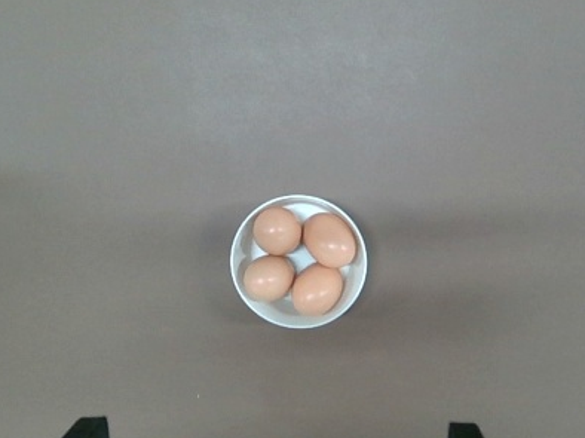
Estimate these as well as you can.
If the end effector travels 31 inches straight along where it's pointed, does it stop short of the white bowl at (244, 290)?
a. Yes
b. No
b
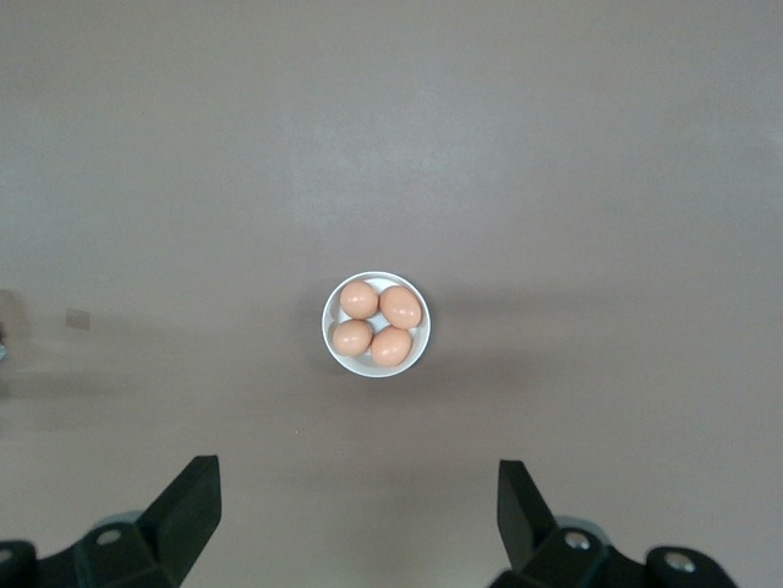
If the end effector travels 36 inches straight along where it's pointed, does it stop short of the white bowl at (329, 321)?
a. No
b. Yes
a
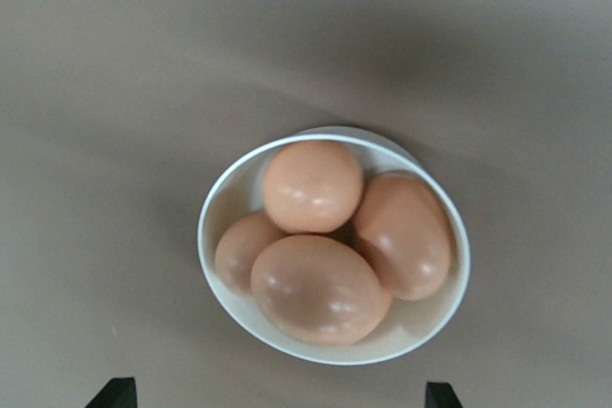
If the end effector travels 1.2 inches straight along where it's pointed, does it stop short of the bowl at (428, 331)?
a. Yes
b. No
a
